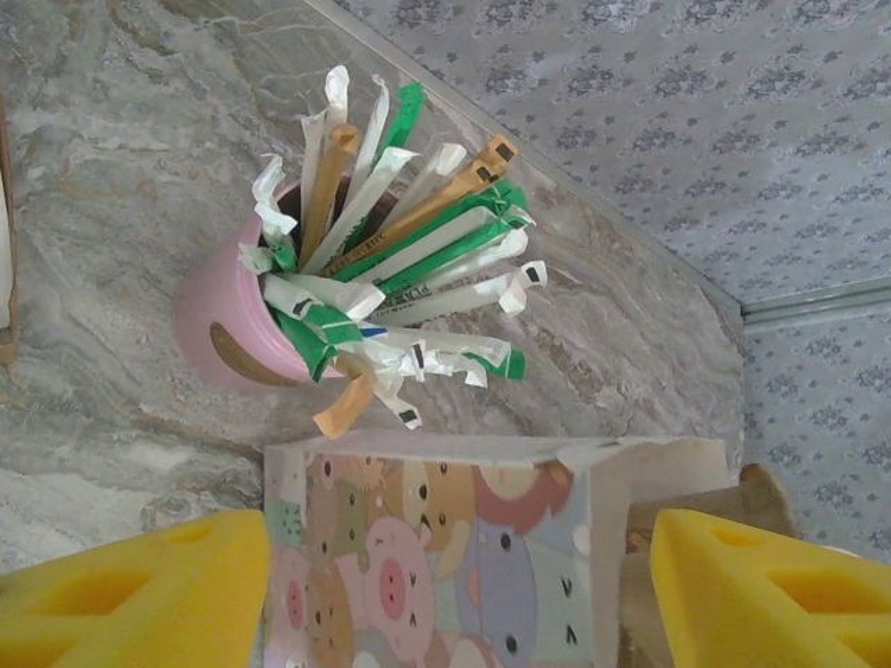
Measured sideways from the fingers, the position of the cardboard box at pixel (7, 334) is 9 in left.
The approach-axis offset between the TCP and the cardboard box at pixel (7, 334) is 7 in.
